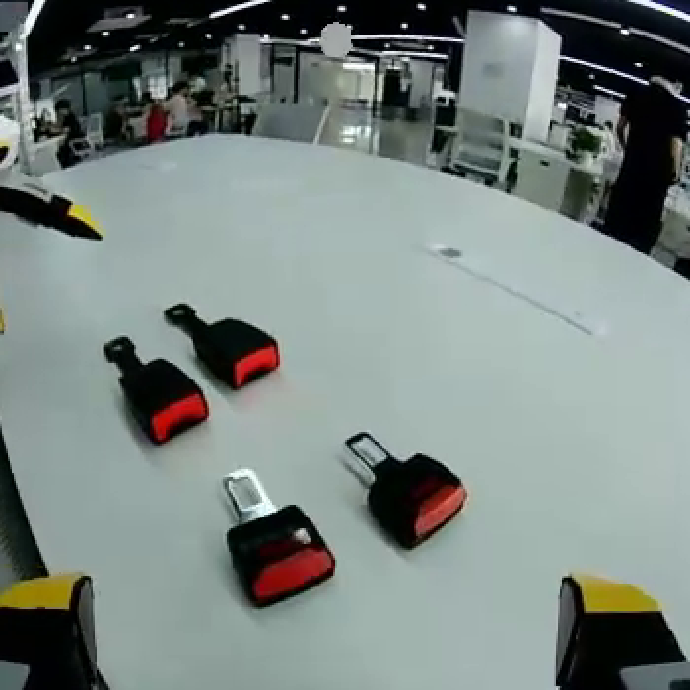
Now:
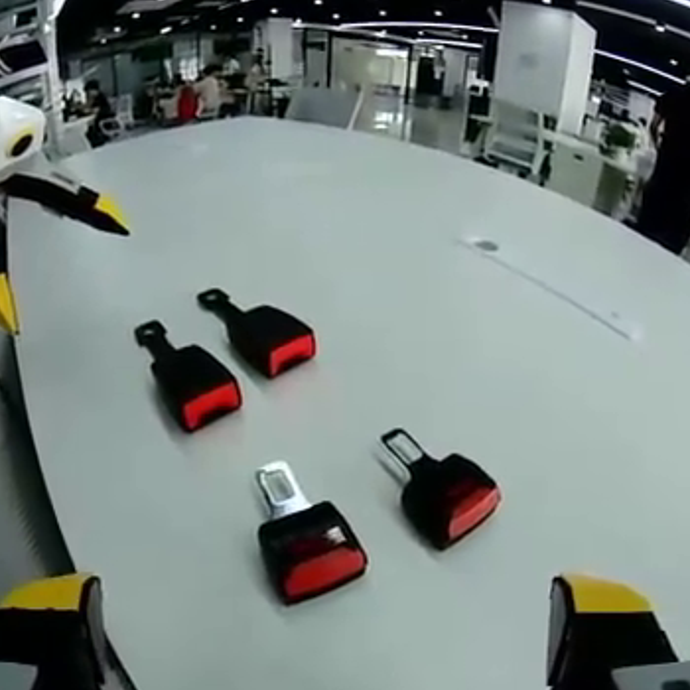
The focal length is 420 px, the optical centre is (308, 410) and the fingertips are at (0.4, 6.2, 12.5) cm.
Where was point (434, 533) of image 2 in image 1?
[401, 532]
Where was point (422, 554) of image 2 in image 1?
[390, 554]
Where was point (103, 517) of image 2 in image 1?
[75, 528]
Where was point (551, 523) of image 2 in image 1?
[519, 519]
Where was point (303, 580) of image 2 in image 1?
[272, 582]
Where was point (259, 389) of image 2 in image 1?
[225, 399]
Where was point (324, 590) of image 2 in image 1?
[293, 592]
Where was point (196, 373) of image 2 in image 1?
[163, 386]
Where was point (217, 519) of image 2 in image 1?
[187, 526]
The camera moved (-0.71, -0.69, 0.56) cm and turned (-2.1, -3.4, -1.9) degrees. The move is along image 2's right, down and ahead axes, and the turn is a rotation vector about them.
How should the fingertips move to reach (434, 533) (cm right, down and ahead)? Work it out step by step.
Match in image 1: (401, 532)
Lens distortion: too large to triangulate
Depth by eye ≈ 24.6 cm
Right of the camera ≈ 7.9 cm
Down from the camera ≈ 7.6 cm
From the fingertips = (right, down, depth) - fingertips = (7.9, 7.6, 24.6) - (0.4, 6.2, 12.5) = (7.5, 1.4, 12.1) cm
Is that point where the fingertips would close? no
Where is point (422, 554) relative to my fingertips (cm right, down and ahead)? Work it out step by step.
Match in image 1: (390, 554)
Lens distortion: too large to triangulate
Depth by eye ≈ 24.7 cm
Right of the camera ≈ 7.2 cm
Down from the camera ≈ 9.1 cm
From the fingertips = (right, down, depth) - fingertips = (7.2, 9.1, 24.7) - (0.4, 6.2, 12.5) = (6.8, 2.9, 12.2) cm
Is that point where the fingertips would close? no
